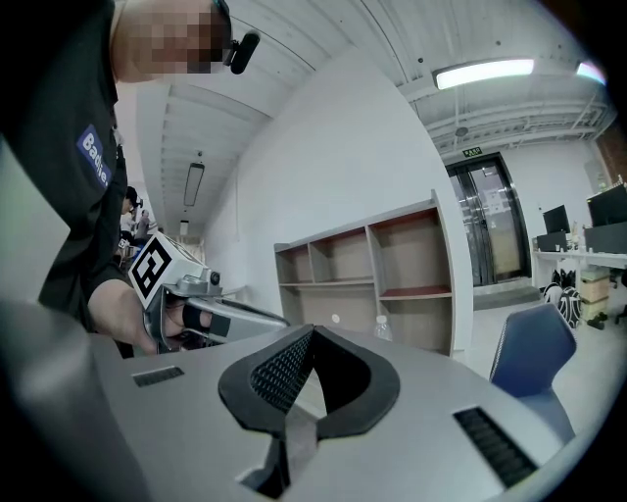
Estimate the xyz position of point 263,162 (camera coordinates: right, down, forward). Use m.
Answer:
(-0.514, -0.902, 1.323)

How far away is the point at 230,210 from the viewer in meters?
1.929

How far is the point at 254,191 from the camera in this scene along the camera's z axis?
4.642 feet

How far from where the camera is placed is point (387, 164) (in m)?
0.569

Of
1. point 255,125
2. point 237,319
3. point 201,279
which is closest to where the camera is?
point 237,319

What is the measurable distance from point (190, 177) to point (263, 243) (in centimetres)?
155.1

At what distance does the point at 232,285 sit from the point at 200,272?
201.9 centimetres

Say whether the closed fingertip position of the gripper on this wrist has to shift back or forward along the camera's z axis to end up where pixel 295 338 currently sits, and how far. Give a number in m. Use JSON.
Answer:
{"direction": "back", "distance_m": 0.020}

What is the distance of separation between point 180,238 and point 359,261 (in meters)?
4.814

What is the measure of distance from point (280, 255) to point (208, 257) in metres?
3.143

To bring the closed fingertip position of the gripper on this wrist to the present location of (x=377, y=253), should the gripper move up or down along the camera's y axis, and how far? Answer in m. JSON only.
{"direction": "up", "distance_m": 0.043}

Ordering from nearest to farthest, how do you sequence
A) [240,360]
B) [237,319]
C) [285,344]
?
[240,360]
[285,344]
[237,319]

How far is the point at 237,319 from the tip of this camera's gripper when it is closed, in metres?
0.065

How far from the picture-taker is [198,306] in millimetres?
115

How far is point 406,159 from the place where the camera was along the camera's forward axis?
1.678 feet

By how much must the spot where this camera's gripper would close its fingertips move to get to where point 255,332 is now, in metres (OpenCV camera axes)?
(-0.048, 0.024, 0.017)

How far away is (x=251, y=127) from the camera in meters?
1.452

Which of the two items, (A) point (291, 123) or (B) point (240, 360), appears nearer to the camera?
(B) point (240, 360)

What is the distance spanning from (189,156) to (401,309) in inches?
113.08

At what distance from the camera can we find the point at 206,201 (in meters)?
2.658

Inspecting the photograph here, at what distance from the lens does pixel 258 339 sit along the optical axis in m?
0.080

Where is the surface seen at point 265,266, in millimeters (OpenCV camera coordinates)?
(-414, 133, 1242)

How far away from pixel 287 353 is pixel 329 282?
591 millimetres

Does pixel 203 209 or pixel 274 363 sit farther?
pixel 203 209

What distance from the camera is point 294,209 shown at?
98.7 cm

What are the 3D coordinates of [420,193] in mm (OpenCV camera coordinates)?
(425, -228, 488)
